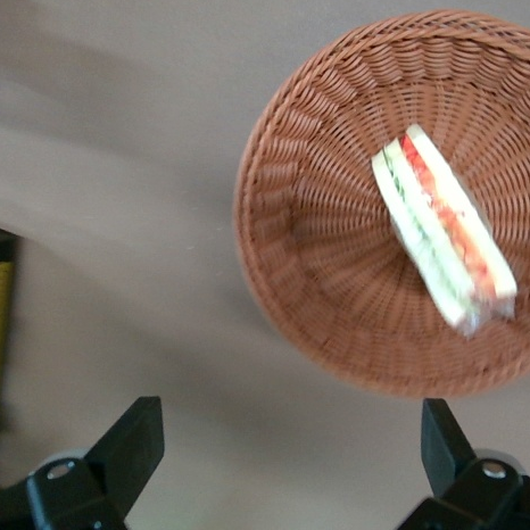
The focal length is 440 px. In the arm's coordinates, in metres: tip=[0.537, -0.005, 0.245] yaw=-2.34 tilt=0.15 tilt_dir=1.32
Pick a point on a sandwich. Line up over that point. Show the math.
Sandwich: pixel (446, 240)
Spot straight below the gripper: (348, 257)
Offset right in the picture ≈ 0.071 m
Offset up in the picture ≈ 0.034 m
Picture right, in the arm's axes = (cos(yaw), sin(yaw)) = (cos(-2.34), sin(-2.34)) = (-0.696, -0.718)
Picture up, in the arm's axes = (-sin(yaw), cos(yaw)) = (0.718, -0.696)
Move = offset right × picture right + offset up × picture up = 0.071 × (-0.696, -0.718) + 0.034 × (0.718, -0.696) = (-0.025, -0.075) m
New position = tip + move = (0.537, -0.005) + (-0.025, -0.075) = (0.512, -0.080) m
Length of the move = √((-0.025)² + (-0.075)²) = 0.079 m
Already lined up (within 0.02 m)? 0.079 ≥ 0.02, so no
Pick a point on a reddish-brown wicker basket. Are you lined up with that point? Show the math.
Reddish-brown wicker basket: pixel (301, 233)
Spot straight below the gripper: (348, 257)
Offset right in the picture ≈ -0.042 m
Offset up in the picture ≈ 0.020 m
Picture right, in the arm's axes = (cos(yaw), sin(yaw)) = (cos(-2.34), sin(-2.34)) = (-0.696, -0.718)
Picture up, in the arm's axes = (-sin(yaw), cos(yaw)) = (0.718, -0.696)
Move = offset right × picture right + offset up × picture up = -0.042 × (-0.696, -0.718) + 0.020 × (0.718, -0.696) = (0.044, 0.016) m
New position = tip + move = (0.537, -0.005) + (0.044, 0.016) = (0.581, 0.011) m
Length of the move = √(0.044² + 0.016²) = 0.047 m
Lined up (within 0.02 m)? 0.047 ≥ 0.02, so no
